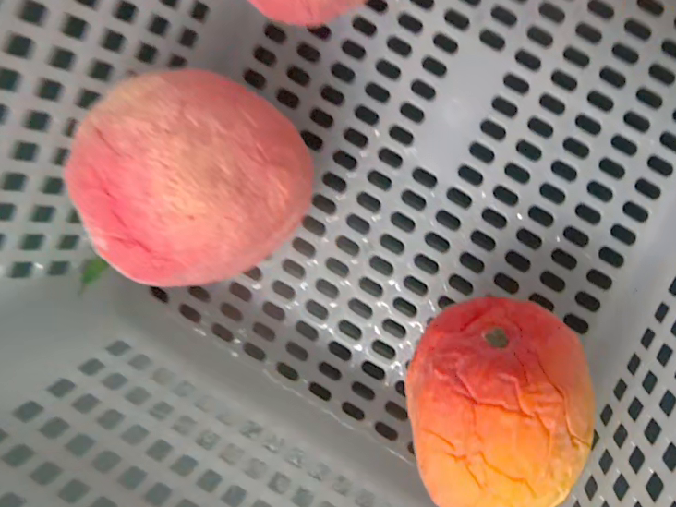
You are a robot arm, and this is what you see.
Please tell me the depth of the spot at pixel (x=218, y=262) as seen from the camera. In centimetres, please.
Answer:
22 centimetres
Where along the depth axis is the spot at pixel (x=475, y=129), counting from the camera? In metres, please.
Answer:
0.24 metres
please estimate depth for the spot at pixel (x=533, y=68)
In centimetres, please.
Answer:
24 centimetres
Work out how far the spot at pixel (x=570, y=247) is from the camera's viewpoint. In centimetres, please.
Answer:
24 centimetres
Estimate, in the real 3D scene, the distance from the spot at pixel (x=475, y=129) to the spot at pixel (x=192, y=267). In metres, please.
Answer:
0.12 metres
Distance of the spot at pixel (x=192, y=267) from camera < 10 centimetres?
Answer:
No
